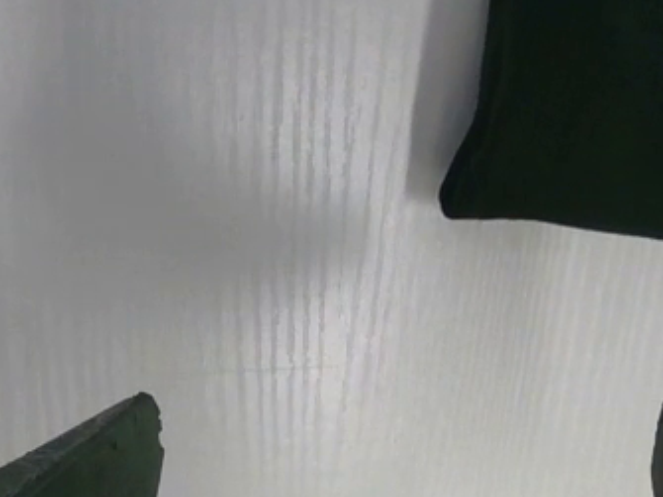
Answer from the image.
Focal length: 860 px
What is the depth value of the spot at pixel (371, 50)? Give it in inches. 7.6
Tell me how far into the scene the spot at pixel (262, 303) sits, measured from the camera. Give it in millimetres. 199
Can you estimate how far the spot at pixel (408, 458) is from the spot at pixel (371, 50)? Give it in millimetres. 103
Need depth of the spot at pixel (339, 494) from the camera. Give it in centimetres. 21.7
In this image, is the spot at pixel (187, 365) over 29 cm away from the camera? nope
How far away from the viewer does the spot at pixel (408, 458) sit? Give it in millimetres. 221
